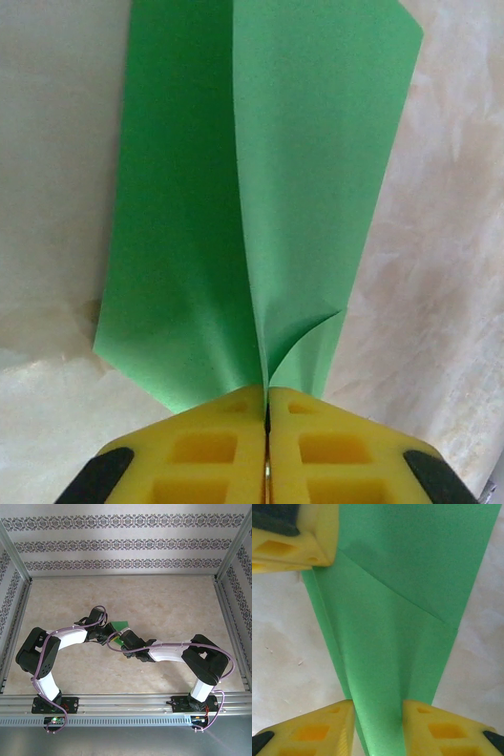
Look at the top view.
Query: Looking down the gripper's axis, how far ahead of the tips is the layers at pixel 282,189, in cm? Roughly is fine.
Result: 4 cm
